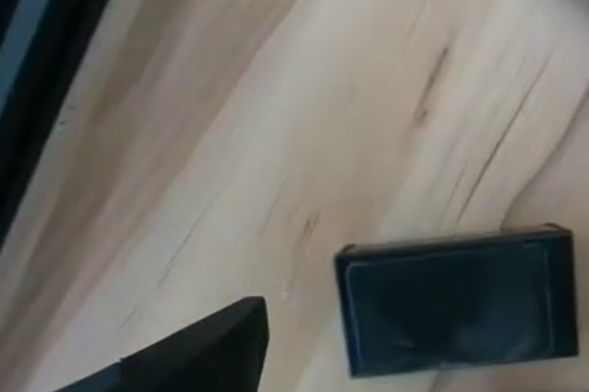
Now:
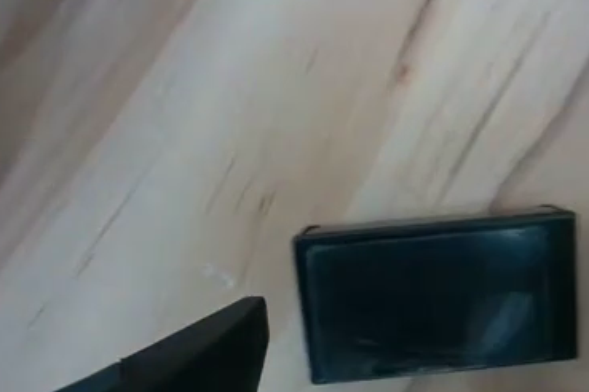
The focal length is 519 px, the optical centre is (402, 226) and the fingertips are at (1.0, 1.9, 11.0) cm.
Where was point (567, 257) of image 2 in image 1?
[566, 268]
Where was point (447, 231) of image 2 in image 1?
[463, 248]
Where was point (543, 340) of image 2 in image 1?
[548, 339]
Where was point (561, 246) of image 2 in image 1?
[560, 259]
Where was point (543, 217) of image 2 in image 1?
[545, 235]
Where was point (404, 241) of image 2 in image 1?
[427, 257]
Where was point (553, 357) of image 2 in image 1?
[557, 354]
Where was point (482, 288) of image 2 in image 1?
[492, 296]
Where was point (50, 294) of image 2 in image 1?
[135, 304]
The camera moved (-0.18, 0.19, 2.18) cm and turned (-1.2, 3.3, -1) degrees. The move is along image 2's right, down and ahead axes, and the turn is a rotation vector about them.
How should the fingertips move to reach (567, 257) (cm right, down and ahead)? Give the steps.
Match in image 1: (566, 268)
Lens distortion: small
Corrected for the turn = (566, 268) rotated by (1.2, -3.3, 1) degrees = (533, 259)
Parallax in x = 533 − 567 = -34 px
Pixels from centre = 533 − 402 = 131 px
Depth = (focal length × move right − pixels from centre × move ahead) / parallax = (519 × (-0.18) − 131 × 2.18) / (-34) = (-93.42 − 285.58) / (-34) = -379 / (-34) = 11.1 cm
Right of the camera = (x − centre x) × depth / focal length = (567 − 402) × 11.1 / 519 = 3.5 cm
Down from the camera = (y − centre y) × depth / focal length = (257 − 226) × 11.1 / 519 = 0.7 cm
Offset = (right, down, depth) − fingertips = (3.5, 0.7, 11.1) − (1.0, 1.9, 11.0) = (2.5, -1.2, 0.1) cm
If I closed now, would that point be between the fingertips? maybe
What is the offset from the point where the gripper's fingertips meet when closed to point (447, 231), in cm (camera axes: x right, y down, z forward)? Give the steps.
Match in image 1: (463, 248)
Lens distortion: small
Corrected for the turn = (463, 248) rotated by (1.2, -3.3, 1) degrees = (433, 238)
Parallax in x = 433 − 447 = -14 px
Pixels from centre = 433 − 402 = 31 px
Depth = (focal length × move right − pixels from centre × move ahead) / parallax = (519 × (-0.18) − 31 × 2.18) / (-14) = (-93.42 − 67.58) / (-14) = -161 / (-14) = 11.5 cm
Right of the camera = (x − centre x) × depth / focal length = (447 − 402) × 11.5 / 519 = 1.0 cm
Down from the camera = (y − centre y) × depth / focal length = (231 − 226) × 11.5 / 519 = 0.1 cm
Offset = (right, down, depth) − fingertips = (1.0, 0.1, 11.5) − (1.0, 1.9, 11.0) = (0.0, -1.8, 0.5) cm
If I closed now, would that point be between the fingertips? maybe
